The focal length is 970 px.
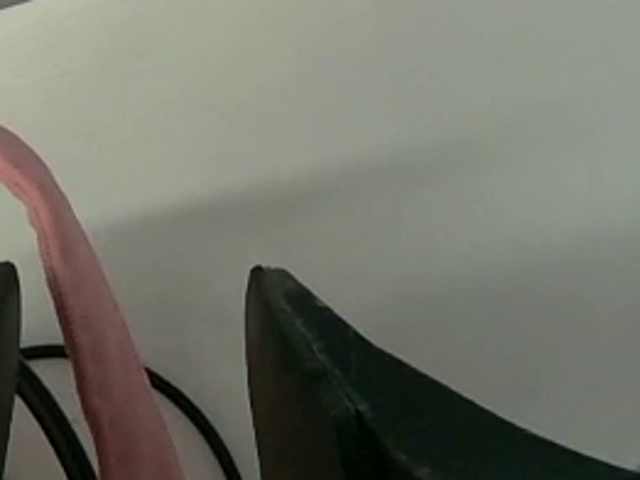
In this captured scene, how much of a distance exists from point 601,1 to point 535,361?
0.131 m

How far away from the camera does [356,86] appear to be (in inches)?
14.25

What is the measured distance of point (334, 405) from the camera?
91mm

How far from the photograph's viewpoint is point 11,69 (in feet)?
1.205

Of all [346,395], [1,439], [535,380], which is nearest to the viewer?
[346,395]

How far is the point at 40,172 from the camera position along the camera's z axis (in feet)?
0.480

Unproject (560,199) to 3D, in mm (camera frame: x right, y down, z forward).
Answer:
(81, -15, 354)

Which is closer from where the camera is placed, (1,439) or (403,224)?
(1,439)

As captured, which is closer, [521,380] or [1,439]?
[1,439]

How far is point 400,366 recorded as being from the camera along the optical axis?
0.341ft

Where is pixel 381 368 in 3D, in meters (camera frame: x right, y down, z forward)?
(0.006, 0.013, 0.102)

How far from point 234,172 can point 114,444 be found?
0.708ft

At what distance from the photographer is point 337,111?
0.361 m

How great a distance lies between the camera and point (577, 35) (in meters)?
0.362

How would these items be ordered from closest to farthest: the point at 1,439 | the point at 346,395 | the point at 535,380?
the point at 346,395
the point at 1,439
the point at 535,380

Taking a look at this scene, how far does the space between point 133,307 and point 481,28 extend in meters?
0.163

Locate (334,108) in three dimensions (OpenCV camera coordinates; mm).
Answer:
(5, -49, 361)

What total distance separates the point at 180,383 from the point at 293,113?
0.350ft

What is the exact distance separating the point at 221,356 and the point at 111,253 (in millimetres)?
56

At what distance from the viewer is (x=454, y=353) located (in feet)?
1.140

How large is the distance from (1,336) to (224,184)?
232mm

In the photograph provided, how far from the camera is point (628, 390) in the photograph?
34.5cm

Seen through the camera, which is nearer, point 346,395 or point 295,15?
point 346,395
